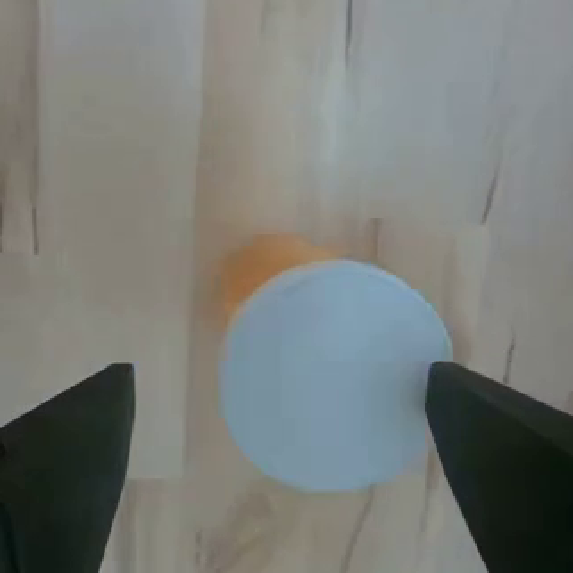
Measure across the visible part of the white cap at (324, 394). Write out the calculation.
True size ~ 3.8 cm
Opposite edges: (300, 488), (360, 262)
Apparent size = sqrt((360 - 300)**2 + (488 - 262)**2) = 234 px
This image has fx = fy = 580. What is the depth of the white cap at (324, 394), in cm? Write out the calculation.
Distance = focal length * true size / apparent size = 580 * 3.8 / 234 = 9.4 cm
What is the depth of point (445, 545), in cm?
19.4
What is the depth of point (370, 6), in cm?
15.6
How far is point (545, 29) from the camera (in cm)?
15.9
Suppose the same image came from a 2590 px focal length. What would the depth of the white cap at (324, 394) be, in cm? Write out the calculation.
Distance = focal length * true size / apparent size = 2590 * 3.8 / 234 = 42.1 cm
